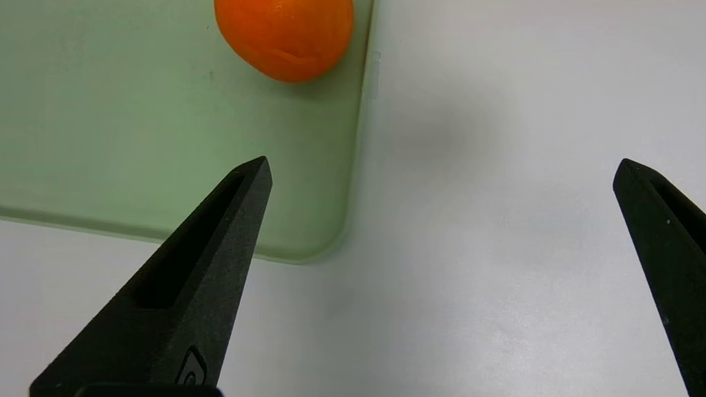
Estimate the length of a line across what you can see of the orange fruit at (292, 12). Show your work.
Physical span ≈ 7.2 cm
Edge pixels: (215, 12), (353, 12)
Span in pixels = 353 - 215 = 138 px
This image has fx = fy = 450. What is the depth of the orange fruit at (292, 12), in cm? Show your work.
Distance = focal length * physical span / span in pixels = 450 * 7.2 / 138 = 23.5 cm
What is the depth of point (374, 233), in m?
0.288
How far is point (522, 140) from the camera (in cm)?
28.0
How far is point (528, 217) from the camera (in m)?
0.279
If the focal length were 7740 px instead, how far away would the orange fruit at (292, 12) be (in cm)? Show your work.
Distance = focal length * physical span / span in pixels = 7740 * 7.2 / 138 = 403.8 cm
